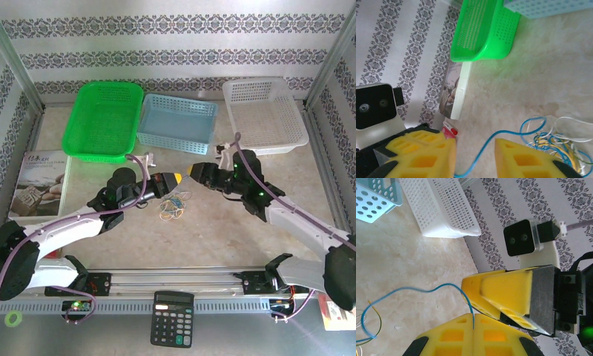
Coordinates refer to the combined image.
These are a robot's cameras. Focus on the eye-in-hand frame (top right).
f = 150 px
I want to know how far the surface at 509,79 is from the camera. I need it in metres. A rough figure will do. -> Roughly 0.38 metres.
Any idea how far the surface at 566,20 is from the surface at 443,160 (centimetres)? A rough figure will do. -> Roughly 33 centimetres.
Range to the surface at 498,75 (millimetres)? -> Roughly 421 millimetres.
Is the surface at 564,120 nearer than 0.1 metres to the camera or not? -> No.
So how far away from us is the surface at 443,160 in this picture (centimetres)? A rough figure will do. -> Roughly 6 centimetres.
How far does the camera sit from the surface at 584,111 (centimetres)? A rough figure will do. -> Roughly 22 centimetres.
